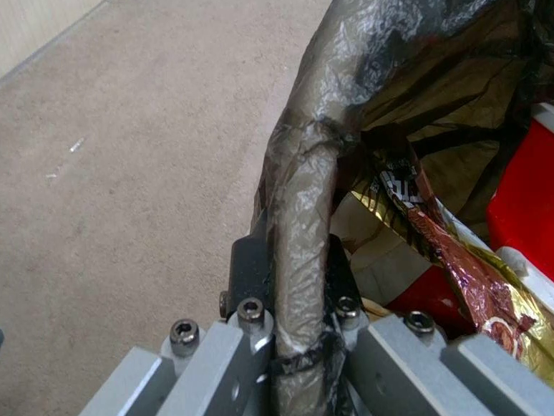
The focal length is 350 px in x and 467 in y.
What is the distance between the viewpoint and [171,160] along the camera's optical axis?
723 millimetres

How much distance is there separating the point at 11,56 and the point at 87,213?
568 millimetres

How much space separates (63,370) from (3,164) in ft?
1.529

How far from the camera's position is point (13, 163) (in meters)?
0.722

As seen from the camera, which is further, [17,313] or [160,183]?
[160,183]

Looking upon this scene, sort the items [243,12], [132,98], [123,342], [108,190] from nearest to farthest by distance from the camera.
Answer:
[123,342], [108,190], [132,98], [243,12]

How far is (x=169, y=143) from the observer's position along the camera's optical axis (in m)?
0.759

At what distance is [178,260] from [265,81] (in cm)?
47.6

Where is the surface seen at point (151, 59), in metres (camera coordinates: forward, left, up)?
(0.986, 0.365, 0.323)

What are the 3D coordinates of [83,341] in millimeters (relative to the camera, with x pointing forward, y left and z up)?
(486, 279, -145)

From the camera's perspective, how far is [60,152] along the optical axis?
0.744 metres

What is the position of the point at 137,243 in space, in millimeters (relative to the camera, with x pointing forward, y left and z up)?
(592, 241, -47)

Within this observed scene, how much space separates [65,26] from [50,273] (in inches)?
31.45

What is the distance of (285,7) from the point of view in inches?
46.16

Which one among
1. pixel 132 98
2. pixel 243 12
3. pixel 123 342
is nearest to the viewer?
pixel 123 342

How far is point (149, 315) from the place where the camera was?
0.512 m

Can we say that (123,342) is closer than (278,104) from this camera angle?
Yes

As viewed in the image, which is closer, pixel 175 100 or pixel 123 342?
pixel 123 342

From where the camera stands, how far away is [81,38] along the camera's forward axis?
108.6cm

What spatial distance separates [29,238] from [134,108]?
0.345 meters

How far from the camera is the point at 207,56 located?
990mm

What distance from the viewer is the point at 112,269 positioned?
1.840 feet

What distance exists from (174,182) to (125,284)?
194mm
